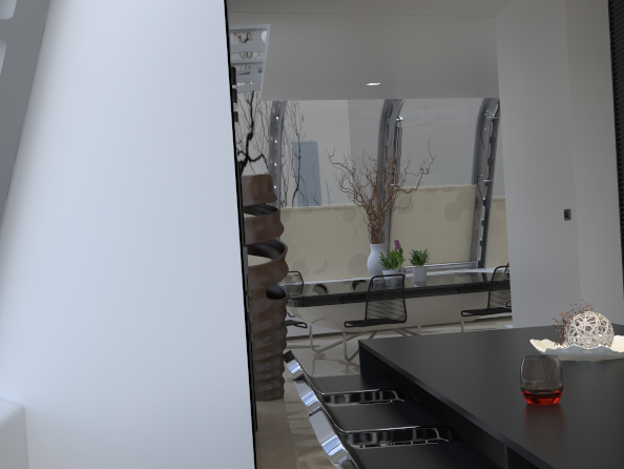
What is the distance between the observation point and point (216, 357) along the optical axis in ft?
13.3

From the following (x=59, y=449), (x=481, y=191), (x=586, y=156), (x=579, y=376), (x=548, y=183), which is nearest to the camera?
(x=579, y=376)

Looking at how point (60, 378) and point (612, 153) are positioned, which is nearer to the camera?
point (60, 378)

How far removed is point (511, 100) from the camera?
6995 millimetres

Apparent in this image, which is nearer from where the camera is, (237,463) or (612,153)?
(237,463)

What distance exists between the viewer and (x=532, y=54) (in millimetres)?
6459

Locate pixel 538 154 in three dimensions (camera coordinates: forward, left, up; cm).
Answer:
(644, -155, 55)

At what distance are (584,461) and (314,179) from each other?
10942 millimetres

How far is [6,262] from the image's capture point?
13.2ft

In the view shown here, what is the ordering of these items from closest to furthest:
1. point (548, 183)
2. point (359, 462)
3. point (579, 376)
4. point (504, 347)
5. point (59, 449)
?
1. point (359, 462)
2. point (579, 376)
3. point (504, 347)
4. point (59, 449)
5. point (548, 183)

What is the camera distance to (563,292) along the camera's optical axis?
6083 mm

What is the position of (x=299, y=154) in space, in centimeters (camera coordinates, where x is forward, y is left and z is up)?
(1226, 16, 105)

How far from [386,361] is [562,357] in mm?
592

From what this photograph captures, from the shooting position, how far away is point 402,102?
12.1 m

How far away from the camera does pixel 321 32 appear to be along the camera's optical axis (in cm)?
741

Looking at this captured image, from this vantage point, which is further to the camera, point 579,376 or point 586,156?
point 586,156

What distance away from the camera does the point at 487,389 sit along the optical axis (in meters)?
2.31

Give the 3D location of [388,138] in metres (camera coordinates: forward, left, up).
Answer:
(12.43, -1.01, 1.27)

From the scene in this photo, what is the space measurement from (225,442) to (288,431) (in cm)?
217

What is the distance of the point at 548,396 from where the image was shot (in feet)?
6.72

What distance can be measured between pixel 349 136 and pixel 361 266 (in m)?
1.83

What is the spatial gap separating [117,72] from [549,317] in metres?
3.62

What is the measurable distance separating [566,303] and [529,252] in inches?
30.5
